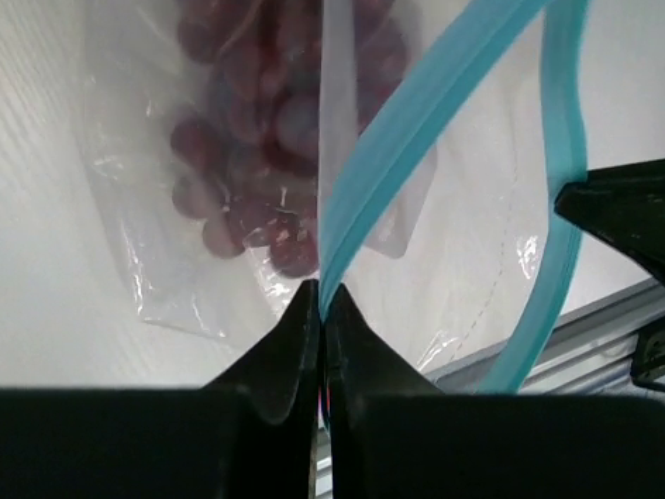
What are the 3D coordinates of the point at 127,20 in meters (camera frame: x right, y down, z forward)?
(-0.077, -0.086, 0.200)

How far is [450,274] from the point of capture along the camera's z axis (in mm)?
337

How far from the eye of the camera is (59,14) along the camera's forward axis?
192 millimetres

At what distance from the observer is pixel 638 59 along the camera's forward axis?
0.981ft

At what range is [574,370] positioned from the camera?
0.45 m

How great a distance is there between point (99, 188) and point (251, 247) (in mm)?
72

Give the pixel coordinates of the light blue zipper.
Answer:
(445, 92)

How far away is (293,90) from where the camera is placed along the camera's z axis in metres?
0.22

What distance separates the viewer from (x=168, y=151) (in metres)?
0.23

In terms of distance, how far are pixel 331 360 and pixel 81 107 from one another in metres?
0.17

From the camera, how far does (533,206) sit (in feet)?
1.09

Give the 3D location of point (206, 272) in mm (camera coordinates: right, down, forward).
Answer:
(-62, 11, 273)

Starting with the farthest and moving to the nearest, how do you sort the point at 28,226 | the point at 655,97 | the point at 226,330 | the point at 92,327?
the point at 655,97, the point at 226,330, the point at 92,327, the point at 28,226

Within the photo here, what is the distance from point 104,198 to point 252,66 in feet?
0.28

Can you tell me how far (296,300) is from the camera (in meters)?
0.13

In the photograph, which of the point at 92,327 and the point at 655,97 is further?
the point at 655,97

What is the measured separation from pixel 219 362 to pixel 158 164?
125 millimetres

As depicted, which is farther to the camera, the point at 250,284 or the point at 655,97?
the point at 655,97
